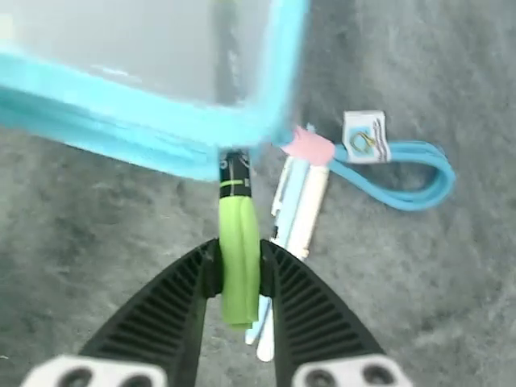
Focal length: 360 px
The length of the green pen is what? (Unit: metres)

~0.064 metres

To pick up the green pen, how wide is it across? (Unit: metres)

~0.015 metres

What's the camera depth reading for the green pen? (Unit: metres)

~0.126 metres

